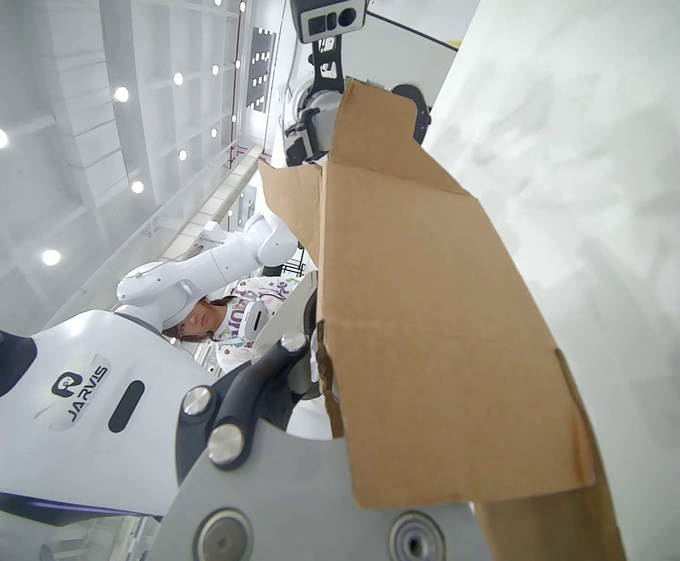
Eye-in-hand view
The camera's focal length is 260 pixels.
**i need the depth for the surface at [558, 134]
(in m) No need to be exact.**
Its depth is about 0.22 m.

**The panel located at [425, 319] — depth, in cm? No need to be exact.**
The camera is 7 cm from the panel located at [425, 319].

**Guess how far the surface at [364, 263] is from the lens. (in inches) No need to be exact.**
It's about 3 in away.

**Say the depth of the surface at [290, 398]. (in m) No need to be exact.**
Maybe 0.08 m.

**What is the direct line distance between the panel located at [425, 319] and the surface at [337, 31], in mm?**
About 292 mm apart.

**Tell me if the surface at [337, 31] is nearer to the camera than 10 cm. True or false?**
false

